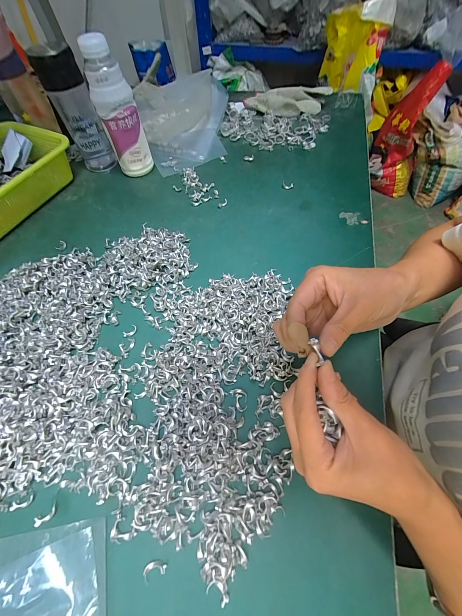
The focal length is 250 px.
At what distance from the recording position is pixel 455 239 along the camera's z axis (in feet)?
0.88

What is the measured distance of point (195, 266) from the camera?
0.39 m

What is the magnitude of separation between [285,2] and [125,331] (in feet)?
6.05

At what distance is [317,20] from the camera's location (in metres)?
1.21

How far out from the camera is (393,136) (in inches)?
53.02

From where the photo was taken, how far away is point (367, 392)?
0.29 meters

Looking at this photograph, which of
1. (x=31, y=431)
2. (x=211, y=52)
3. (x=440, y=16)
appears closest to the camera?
(x=31, y=431)

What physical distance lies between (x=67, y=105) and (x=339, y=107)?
0.60m

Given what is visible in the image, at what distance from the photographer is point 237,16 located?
1291 mm

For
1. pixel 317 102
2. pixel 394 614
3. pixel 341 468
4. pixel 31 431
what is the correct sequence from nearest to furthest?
pixel 341 468, pixel 394 614, pixel 31 431, pixel 317 102

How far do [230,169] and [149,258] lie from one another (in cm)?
28.1

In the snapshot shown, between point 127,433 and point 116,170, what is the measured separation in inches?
20.17

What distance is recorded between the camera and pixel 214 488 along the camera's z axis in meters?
0.24

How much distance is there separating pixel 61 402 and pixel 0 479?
8.5cm

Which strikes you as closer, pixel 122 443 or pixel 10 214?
pixel 122 443

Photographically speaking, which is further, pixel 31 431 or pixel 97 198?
pixel 97 198

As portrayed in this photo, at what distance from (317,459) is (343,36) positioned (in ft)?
5.48

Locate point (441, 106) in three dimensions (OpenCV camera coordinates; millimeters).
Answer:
(1187, -1137, 1418)

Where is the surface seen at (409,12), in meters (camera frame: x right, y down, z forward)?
(0.787, -1.306, 1.110)

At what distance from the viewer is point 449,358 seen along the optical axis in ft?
0.70

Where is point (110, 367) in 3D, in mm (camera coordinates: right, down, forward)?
(-148, 72, 308)

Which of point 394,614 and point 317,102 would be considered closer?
point 394,614

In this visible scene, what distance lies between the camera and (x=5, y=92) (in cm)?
47.0
